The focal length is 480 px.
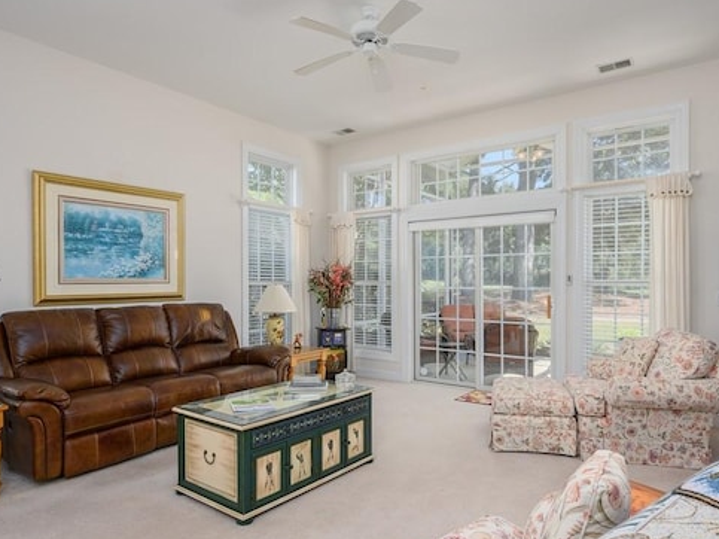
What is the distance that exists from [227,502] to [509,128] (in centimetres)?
465

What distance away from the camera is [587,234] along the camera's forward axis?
491 centimetres

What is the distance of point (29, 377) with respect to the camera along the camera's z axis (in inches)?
132

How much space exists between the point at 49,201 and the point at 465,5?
362cm

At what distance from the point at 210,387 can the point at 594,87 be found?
463 cm

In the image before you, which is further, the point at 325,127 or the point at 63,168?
the point at 325,127

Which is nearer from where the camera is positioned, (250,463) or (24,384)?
(250,463)

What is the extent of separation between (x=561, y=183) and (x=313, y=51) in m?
2.84

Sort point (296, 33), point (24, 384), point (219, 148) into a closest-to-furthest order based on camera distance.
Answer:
1. point (24, 384)
2. point (296, 33)
3. point (219, 148)

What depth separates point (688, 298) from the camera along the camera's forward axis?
13.8 feet

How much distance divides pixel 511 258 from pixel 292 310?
2.51 meters

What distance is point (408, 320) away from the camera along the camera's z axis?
610 cm

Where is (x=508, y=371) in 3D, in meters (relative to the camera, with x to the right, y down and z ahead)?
(1.70, 1.17, 5.43)

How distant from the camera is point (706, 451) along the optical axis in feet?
10.5

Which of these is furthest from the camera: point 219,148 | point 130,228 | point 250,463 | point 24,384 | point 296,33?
point 219,148

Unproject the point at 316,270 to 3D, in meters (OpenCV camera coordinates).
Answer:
(-0.59, 0.02, 6.53)

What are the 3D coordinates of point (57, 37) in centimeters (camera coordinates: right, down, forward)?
(-242, -185, 388)

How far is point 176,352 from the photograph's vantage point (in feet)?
14.3

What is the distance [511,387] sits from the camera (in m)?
3.76

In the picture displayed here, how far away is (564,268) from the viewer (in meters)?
4.97

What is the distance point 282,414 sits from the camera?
9.00 ft

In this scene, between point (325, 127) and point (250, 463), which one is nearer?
point (250, 463)

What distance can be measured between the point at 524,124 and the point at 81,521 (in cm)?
520
